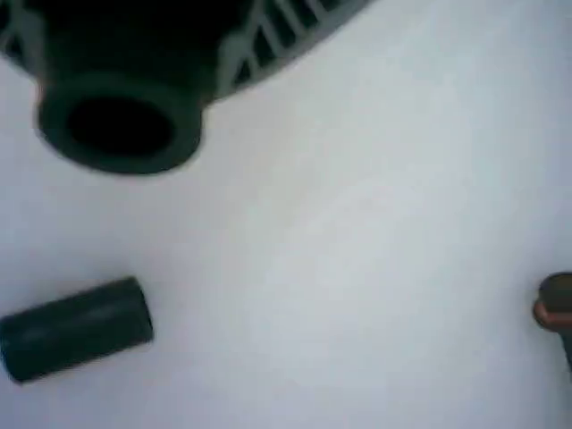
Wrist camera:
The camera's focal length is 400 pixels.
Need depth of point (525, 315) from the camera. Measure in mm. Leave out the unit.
220
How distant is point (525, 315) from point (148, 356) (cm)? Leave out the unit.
21.0
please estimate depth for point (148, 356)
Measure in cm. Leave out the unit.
23.0
